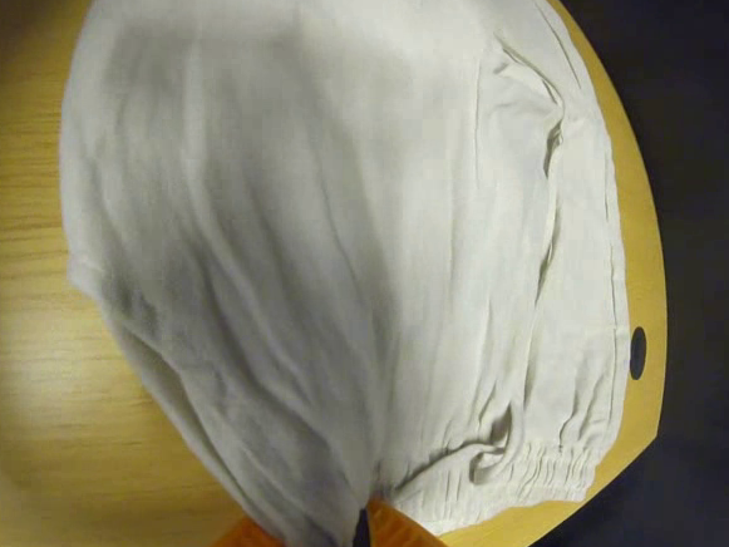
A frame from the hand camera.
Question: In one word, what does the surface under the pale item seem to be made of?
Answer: Wood

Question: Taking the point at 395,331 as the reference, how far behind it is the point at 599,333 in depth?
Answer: The gap is 10.9 centimeters.

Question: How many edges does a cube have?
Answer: 12 edges

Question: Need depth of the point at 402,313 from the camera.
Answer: Approximately 14.7 centimeters.

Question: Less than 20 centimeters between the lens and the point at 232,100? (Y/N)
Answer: Y

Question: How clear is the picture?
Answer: It is a little soft and blurry, though the main shapes are easy to make out.

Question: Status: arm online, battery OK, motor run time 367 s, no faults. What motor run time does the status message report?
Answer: 367 s

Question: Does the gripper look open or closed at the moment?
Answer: It looks closed or nearly closed, with its orange fingers pinching the cloth.

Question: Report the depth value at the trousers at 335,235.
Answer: I'd say 13.5 centimeters.

